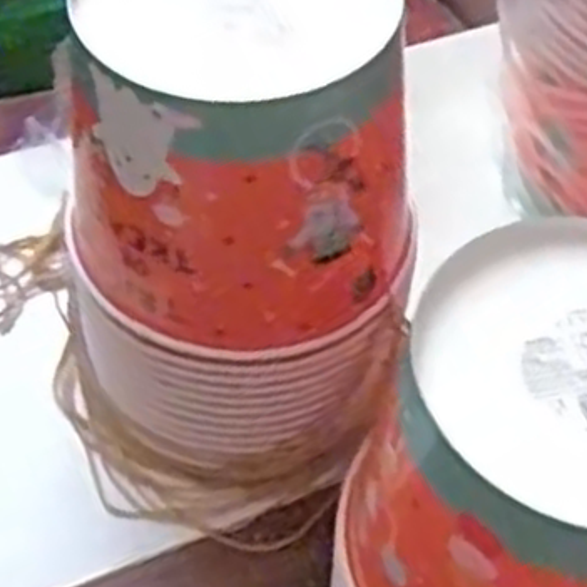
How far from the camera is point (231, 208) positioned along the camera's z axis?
42.5 centimetres

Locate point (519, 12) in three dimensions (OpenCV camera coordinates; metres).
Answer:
(0.123, -0.153, 0.596)

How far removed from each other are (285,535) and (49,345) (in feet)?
0.536

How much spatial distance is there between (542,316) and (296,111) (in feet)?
0.383

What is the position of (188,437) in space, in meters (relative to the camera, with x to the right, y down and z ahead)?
(-0.051, 0.069, 0.559)

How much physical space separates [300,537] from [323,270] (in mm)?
153

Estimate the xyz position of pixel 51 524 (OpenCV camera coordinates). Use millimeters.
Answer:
(-114, 108, 552)

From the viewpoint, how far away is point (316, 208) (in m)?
0.437

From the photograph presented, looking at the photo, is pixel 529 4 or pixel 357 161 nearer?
pixel 357 161

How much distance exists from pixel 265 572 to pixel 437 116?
13.46 inches

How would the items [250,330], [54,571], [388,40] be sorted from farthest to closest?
[54,571] → [250,330] → [388,40]

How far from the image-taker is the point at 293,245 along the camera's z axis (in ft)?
1.463

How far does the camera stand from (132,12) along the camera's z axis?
1.400ft

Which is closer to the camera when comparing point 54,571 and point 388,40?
point 388,40

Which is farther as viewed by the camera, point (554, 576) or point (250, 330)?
point (250, 330)

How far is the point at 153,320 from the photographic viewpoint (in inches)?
19.46

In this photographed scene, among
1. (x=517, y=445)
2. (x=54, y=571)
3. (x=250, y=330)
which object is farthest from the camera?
(x=54, y=571)

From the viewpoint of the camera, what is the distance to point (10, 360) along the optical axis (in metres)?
0.604

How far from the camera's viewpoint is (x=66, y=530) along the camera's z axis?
0.550 meters

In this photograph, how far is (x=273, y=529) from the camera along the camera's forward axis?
1.821 ft

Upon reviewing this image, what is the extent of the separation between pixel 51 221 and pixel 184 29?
26.0 cm

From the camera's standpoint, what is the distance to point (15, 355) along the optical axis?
60.5 centimetres

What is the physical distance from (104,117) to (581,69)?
27.6 cm
